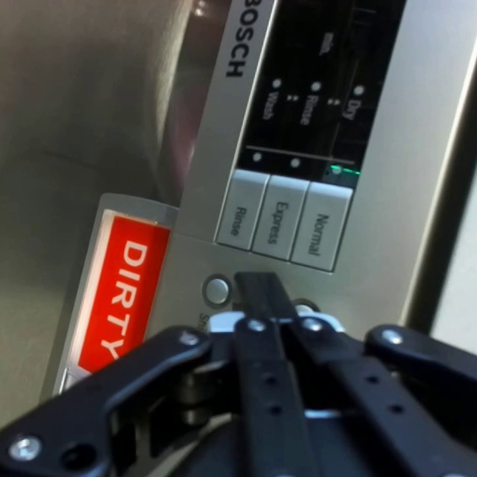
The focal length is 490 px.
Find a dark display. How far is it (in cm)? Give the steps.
Pixel: (331, 40)
Edge pixels: (262, 68), (379, 98)
Size in pixels = sqrt((379 - 262)^2 + (98 - 68)^2) = 121 px
True size ≈ 4.6 cm
Distance from the camera = focal length * true size / size in pixels = 490 * 4.6 / 121 = 18.6 cm
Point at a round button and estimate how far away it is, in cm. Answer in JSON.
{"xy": [216, 289], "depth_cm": 19.1}
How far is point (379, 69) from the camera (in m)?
0.170
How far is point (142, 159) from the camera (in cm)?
23.6
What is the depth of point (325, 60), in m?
0.180
